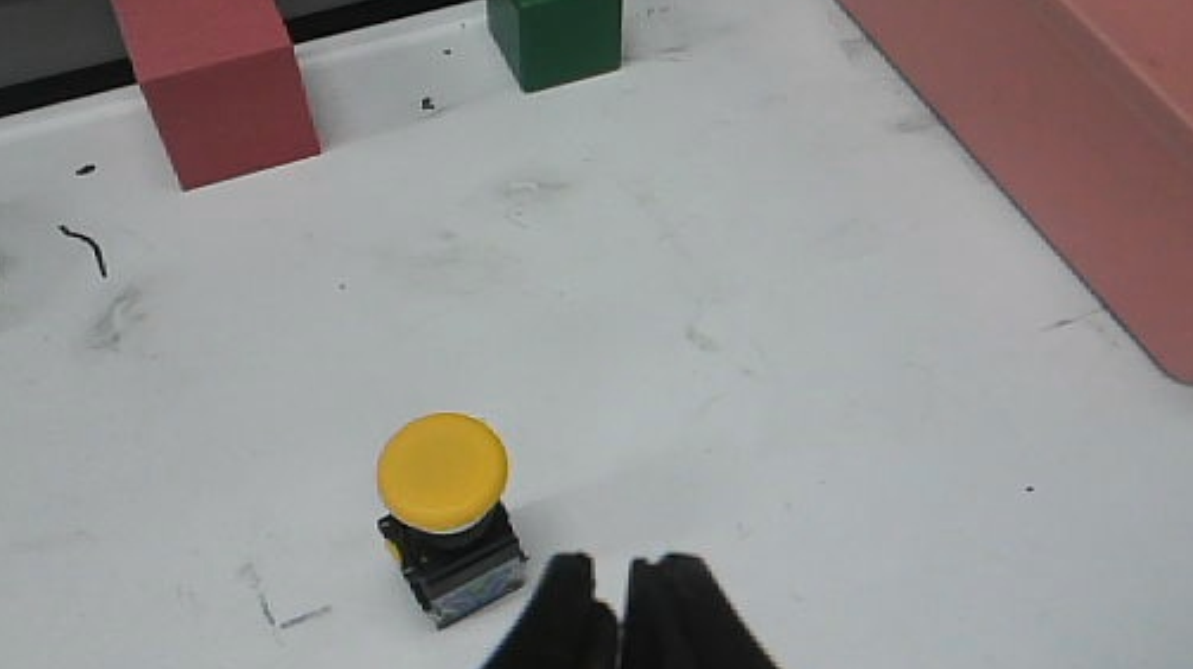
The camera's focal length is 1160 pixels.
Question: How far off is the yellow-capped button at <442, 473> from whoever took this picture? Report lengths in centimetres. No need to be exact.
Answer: Close to 34 centimetres.

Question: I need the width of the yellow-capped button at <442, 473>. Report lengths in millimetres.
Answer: I'd say 37 millimetres.

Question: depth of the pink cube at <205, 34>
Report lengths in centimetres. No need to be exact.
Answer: Maybe 46 centimetres.

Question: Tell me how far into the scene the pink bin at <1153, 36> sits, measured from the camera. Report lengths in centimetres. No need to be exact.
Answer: Its depth is about 56 centimetres.

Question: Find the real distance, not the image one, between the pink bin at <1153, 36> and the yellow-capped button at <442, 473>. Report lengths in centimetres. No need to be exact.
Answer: Best guess: 43 centimetres.

